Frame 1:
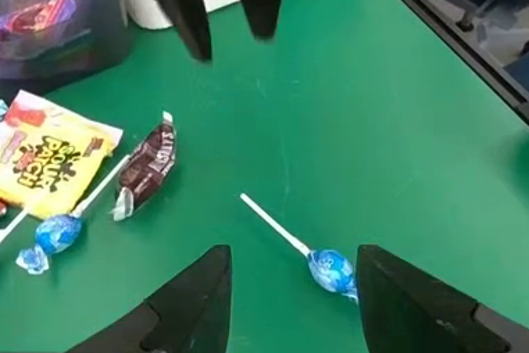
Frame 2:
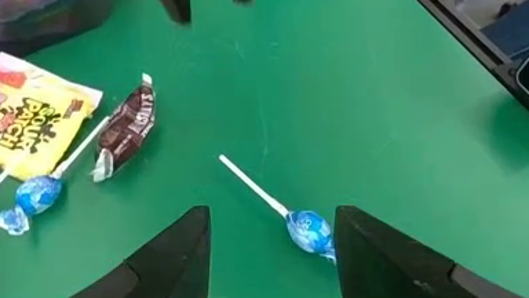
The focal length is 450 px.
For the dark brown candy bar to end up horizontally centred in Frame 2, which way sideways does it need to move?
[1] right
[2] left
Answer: 1
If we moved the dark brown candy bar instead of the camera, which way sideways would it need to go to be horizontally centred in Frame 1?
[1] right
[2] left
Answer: 1
